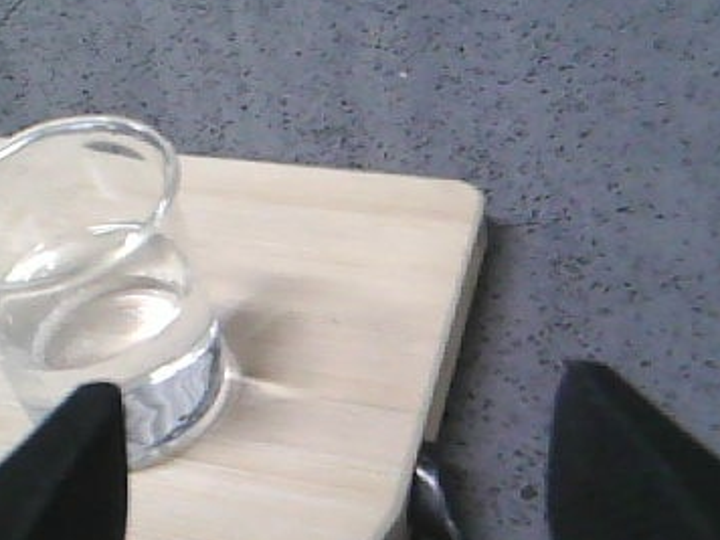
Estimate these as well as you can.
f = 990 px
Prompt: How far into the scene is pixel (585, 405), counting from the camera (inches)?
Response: 4.2 inches.

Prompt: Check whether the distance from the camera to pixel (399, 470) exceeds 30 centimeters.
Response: No.

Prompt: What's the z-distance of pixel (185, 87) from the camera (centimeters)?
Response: 34.9 centimeters.

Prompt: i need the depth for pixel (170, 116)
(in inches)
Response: 13.3 inches.

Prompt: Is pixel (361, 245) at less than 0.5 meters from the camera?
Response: Yes.

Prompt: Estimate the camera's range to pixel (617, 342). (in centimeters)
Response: 24.3 centimeters.

